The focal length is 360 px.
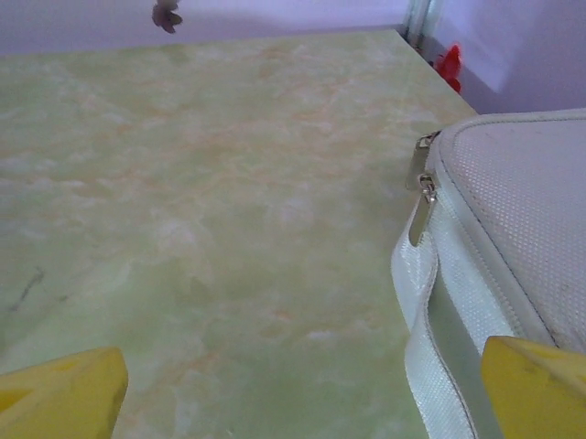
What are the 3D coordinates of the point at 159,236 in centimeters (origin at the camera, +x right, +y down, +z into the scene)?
(-8.6, 1.0, 22.5)

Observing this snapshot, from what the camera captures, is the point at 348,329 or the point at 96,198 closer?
the point at 348,329

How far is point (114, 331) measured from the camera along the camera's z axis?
18.5 centimetres

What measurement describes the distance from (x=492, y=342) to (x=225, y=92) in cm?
31.3

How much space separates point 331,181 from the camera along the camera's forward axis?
26.5 centimetres

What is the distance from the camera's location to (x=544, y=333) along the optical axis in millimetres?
94

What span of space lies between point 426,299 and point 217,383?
0.105m

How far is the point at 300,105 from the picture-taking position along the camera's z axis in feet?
1.080

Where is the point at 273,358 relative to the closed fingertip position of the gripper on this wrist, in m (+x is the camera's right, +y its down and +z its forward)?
(-0.013, 0.034, 0.087)

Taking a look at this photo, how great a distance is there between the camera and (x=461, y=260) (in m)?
0.124

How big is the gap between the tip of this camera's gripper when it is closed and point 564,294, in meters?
0.076

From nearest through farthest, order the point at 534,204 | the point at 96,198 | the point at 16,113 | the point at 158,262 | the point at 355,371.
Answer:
the point at 534,204
the point at 355,371
the point at 158,262
the point at 96,198
the point at 16,113

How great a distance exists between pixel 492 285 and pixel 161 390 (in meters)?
0.150

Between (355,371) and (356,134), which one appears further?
(356,134)

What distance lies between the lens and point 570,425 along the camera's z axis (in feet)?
0.213

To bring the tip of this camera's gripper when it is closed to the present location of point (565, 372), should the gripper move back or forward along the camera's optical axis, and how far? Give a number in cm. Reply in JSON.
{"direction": "back", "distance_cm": 2.3}

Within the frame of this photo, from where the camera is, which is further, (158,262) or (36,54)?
(36,54)

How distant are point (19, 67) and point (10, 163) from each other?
6.19 inches

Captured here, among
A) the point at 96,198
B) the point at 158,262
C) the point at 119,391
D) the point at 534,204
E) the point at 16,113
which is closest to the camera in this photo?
the point at 119,391

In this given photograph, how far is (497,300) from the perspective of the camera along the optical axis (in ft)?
0.351

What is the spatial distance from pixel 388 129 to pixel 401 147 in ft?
0.084

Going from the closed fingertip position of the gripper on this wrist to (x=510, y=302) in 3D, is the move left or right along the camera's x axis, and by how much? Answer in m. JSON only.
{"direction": "right", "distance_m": 0.061}

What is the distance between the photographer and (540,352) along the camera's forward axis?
80 mm

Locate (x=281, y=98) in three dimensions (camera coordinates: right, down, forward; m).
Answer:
(-0.013, -0.115, 0.336)

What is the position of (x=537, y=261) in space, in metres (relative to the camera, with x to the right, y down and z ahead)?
(0.073, 0.012, 0.106)

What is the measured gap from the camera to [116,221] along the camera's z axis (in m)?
0.232

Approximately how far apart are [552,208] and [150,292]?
7.59 inches
